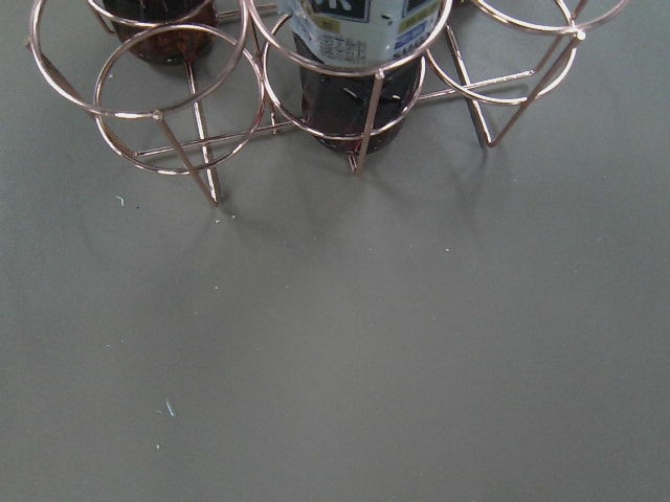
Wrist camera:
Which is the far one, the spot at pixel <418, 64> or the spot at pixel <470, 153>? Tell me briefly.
It's the spot at pixel <470, 153>.
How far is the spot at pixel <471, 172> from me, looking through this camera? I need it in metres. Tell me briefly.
Its depth is about 0.315 m.
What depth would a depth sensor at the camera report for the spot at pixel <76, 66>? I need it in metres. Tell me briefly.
That's 0.325 m.
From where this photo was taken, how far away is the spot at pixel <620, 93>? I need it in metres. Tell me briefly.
It's 0.330 m away.
